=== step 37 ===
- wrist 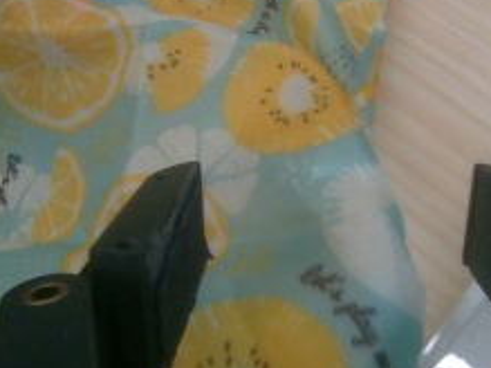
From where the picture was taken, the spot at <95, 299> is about 7 centimetres away.
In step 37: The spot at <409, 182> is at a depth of 18 centimetres.
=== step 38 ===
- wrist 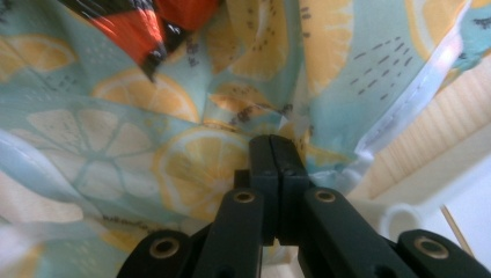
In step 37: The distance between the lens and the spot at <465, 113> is 19 centimetres.
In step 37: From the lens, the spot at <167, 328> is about 7 centimetres away.
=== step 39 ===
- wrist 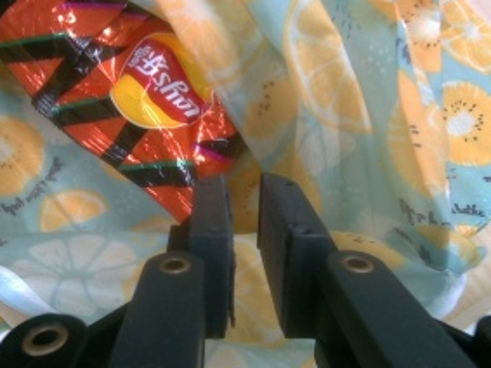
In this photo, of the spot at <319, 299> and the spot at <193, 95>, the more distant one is the spot at <193, 95>.
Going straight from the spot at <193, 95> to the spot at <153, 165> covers 4 centimetres.
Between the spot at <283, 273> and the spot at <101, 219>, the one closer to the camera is the spot at <283, 273>.
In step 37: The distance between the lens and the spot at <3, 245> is 17 centimetres.
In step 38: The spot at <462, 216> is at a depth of 13 centimetres.
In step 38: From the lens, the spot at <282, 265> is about 10 centimetres away.
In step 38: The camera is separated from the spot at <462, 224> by 13 centimetres.
